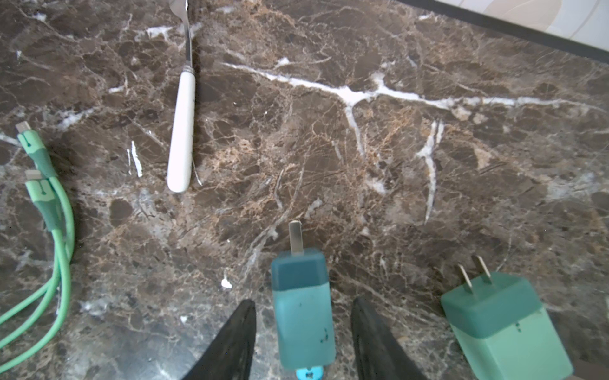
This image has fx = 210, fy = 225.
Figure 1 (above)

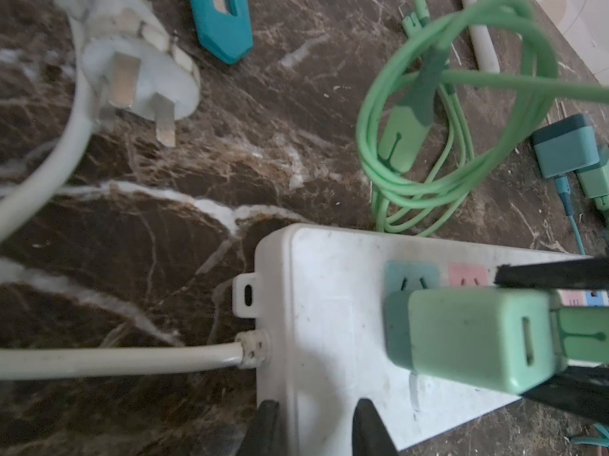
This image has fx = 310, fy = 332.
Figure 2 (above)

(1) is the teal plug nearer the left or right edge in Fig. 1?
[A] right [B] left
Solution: [A]
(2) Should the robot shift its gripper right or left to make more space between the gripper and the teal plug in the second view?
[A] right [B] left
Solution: [B]
